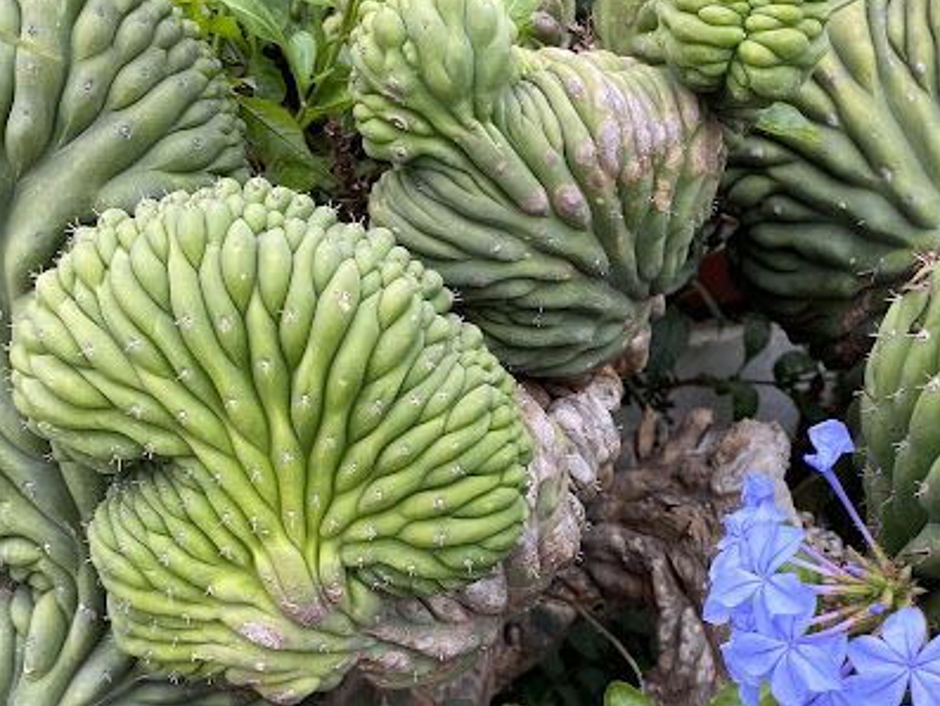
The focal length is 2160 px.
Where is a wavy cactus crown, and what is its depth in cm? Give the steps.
Pixel: (268, 432)
Edge pixels: (93, 228), (410, 593)
Size in the image = √((410 - 93)² + (593 - 228)²) = 483 px
Physical size ≈ 10.8 cm
Depth = focal length · physical size / size in the image = 2160 · 10.8 / 483 = 48.3 cm
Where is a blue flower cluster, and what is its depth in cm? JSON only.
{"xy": [834, 638], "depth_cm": 46.7}
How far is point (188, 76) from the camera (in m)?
0.532
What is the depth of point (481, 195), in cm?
52.6
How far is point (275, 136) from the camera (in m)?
0.579
